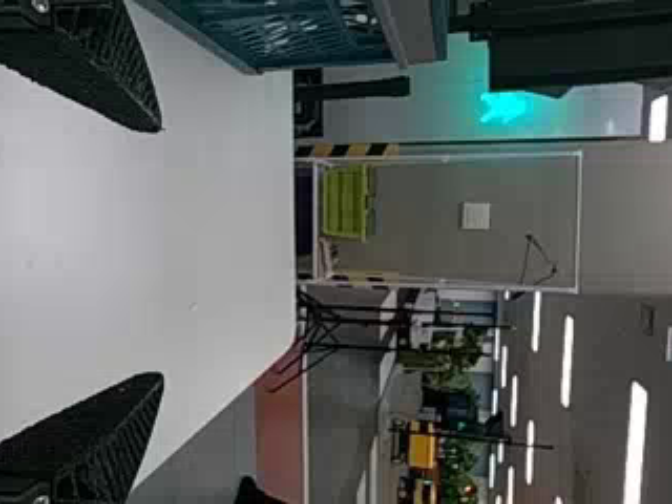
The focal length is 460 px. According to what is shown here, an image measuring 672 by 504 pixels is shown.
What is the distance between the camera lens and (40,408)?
0.994 ft

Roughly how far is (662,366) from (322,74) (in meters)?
3.370

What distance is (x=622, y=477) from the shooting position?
13.730 ft

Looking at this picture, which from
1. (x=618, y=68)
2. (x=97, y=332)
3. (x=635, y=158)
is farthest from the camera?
(x=635, y=158)

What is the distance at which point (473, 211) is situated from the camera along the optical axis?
7.167 feet

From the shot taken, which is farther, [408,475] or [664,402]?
[408,475]

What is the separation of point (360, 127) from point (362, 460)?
15.518 ft

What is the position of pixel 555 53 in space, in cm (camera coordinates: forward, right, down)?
(141.4, 69.5, -62.9)

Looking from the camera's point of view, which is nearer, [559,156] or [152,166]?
[152,166]

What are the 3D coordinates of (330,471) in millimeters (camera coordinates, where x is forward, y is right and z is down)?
(4266, -47, 2056)

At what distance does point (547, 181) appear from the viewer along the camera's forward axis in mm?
2089

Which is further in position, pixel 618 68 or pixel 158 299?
pixel 618 68

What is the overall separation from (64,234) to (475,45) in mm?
2240

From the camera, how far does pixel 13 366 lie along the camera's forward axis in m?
0.283

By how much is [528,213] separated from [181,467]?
6.156 ft

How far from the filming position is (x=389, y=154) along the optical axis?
2.240m

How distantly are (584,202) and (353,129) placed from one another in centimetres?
115.9

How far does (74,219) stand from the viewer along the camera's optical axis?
32.5cm

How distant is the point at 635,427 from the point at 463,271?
9.623ft

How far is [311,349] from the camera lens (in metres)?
3.168

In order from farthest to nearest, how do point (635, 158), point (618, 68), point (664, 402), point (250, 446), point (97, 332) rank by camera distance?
point (664, 402) > point (250, 446) > point (635, 158) > point (618, 68) > point (97, 332)

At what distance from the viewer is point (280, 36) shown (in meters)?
0.475

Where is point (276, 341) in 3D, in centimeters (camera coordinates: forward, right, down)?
(71.3, -9.3, 13.9)
